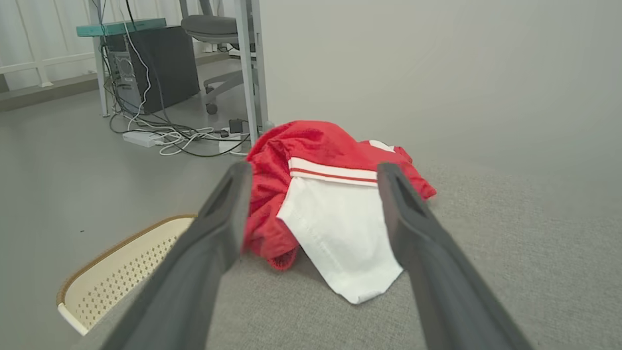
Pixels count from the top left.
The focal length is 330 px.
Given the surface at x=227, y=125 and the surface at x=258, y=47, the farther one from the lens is the surface at x=227, y=125.
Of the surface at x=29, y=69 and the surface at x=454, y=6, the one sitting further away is the surface at x=29, y=69.
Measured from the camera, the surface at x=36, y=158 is 150 cm away.
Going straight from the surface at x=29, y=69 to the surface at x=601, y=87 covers 302 cm.
